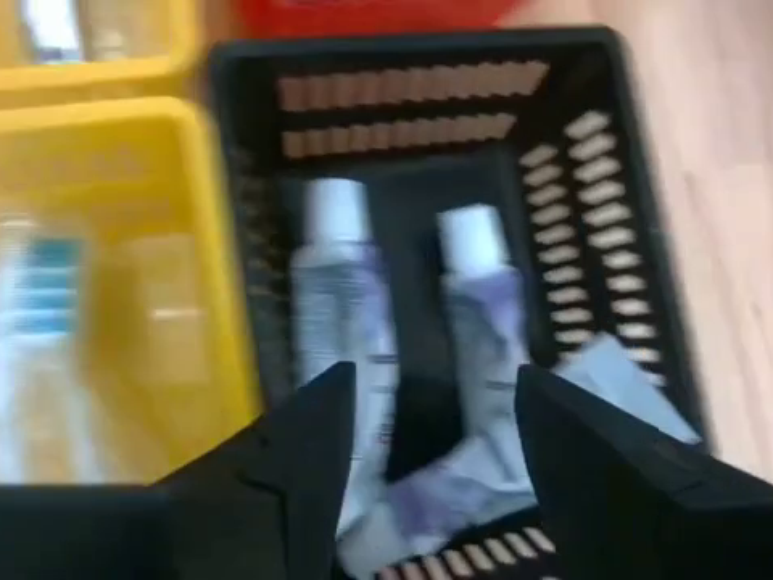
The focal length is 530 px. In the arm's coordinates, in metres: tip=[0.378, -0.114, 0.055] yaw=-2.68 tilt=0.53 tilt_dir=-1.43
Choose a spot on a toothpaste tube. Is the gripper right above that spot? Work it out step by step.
Toothpaste tube: pixel (342, 298)
Going straight down, the gripper lands at: (393, 376)
Gap right in the image ≈ -0.019 m
Gap up in the image ≈ 0.023 m
Image right, in the arm's axes = (cos(yaw), sin(yaw)) = (cos(-2.68), sin(-2.68)) = (-0.895, -0.445)
Image up, in the arm's axes = (-sin(yaw), cos(yaw)) = (0.445, -0.895)
Move = gap right × image right + gap up × image up = -0.019 × (-0.895, -0.445) + 0.023 × (0.445, -0.895) = (0.027, -0.012) m
Target = tip + move = (0.378, -0.114) + (0.027, -0.012) = (0.405, -0.126) m
Distance to move = √(0.027² + (-0.012)²) = 0.030 m
Lined up (within 0.02 m)? 0.030 ≥ 0.02, so no
